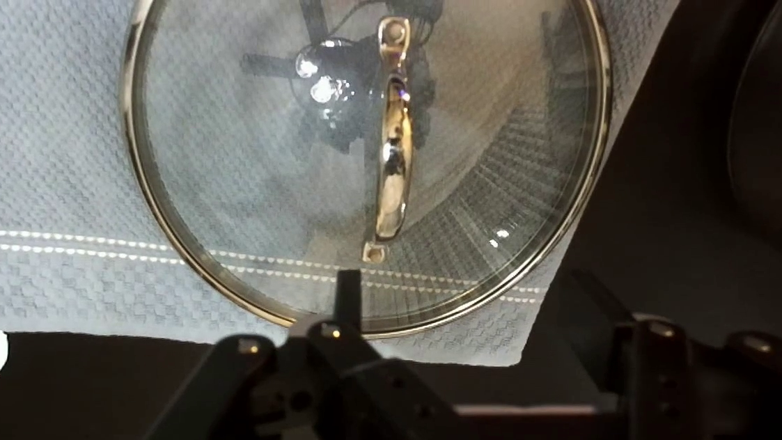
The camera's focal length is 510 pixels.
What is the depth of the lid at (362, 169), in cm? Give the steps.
Actual span ~ 23.0 cm
Endpoints: (135, 169), (600, 169)
Span in the image = 600 - 135 = 465 px
Distance from the camera = focal length * actual span / span in the image = 510 * 23.0 / 465 = 25.2 cm
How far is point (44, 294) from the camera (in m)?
0.29
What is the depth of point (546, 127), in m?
0.27
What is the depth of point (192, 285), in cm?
29.9
